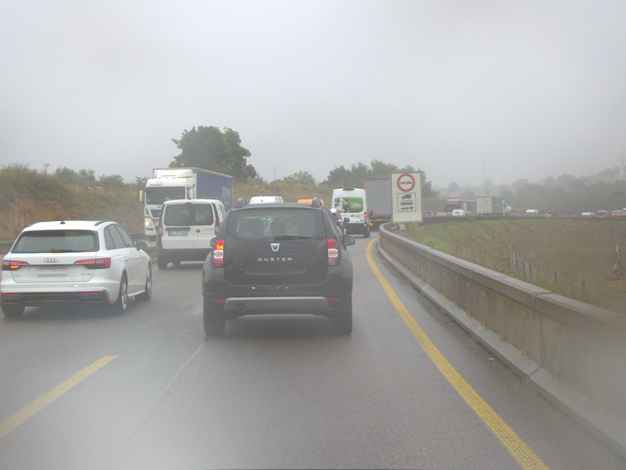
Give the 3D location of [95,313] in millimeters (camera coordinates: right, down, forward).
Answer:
(-3044, 1097, 18733)

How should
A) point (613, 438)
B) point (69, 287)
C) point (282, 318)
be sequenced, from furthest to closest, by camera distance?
point (69, 287) > point (282, 318) > point (613, 438)

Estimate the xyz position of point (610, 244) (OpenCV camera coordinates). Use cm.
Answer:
(225, 7, 1015)

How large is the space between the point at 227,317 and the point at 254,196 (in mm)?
1428

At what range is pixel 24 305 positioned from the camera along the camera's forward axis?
61.7ft

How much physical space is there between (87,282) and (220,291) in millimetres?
3996

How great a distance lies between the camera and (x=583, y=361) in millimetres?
9519

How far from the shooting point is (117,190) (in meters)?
18.9

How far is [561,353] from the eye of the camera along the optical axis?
34.8 feet

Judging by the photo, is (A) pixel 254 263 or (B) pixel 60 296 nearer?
(A) pixel 254 263

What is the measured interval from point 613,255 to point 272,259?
715 cm

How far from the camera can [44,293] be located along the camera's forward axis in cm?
1883

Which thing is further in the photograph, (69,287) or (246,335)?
(69,287)

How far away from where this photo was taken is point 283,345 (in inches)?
604

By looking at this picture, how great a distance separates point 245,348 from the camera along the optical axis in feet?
50.1

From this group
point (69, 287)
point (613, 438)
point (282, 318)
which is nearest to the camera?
point (613, 438)

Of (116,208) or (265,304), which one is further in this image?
(116,208)

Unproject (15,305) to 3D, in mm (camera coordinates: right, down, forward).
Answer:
(-4172, 981, 18783)

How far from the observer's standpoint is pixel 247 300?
15.5 metres

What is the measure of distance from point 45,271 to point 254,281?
4.61 m

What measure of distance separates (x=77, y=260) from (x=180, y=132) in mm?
4231

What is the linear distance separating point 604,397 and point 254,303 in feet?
23.5

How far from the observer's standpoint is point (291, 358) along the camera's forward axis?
15.4m
